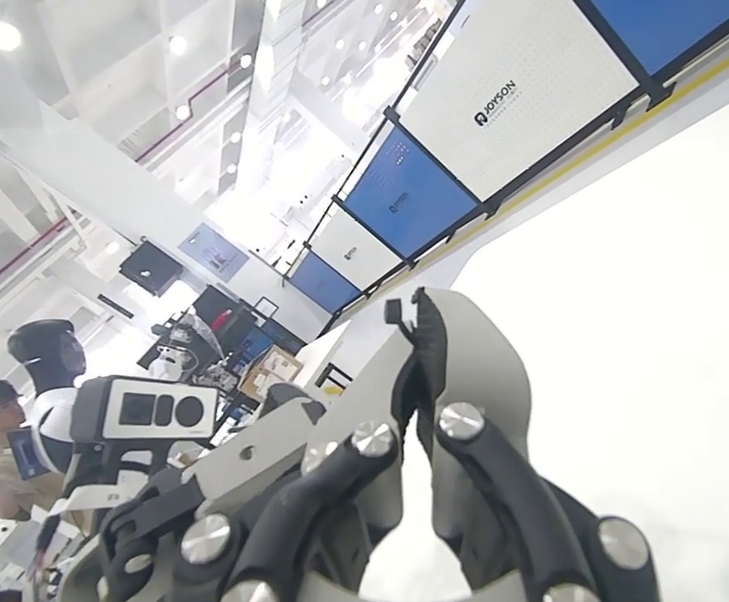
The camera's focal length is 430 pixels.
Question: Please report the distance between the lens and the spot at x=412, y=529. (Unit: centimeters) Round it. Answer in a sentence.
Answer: Looking through the camera, the spot at x=412, y=529 is about 35 centimeters away.

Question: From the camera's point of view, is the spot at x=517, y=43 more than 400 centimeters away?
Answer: nope

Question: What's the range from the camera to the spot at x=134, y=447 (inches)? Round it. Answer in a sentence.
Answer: Seen from the camera, the spot at x=134, y=447 lies at a depth of 10 inches.

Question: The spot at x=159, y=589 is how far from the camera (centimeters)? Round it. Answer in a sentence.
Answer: The estimated depth of the spot at x=159, y=589 from the camera is 15 centimeters.

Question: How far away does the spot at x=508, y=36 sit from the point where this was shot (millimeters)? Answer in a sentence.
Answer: In this image, the depth of the spot at x=508, y=36 is roughly 1921 millimeters.

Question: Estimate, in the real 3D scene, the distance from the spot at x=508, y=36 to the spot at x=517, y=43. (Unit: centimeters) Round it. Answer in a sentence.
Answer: The distance from the spot at x=508, y=36 to the spot at x=517, y=43 is 5 centimeters.

